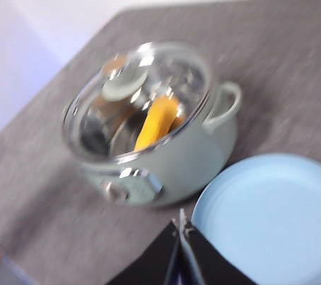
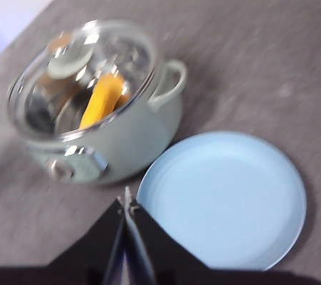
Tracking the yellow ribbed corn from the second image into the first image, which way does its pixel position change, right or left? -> right
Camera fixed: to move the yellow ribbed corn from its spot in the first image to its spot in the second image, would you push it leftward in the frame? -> yes
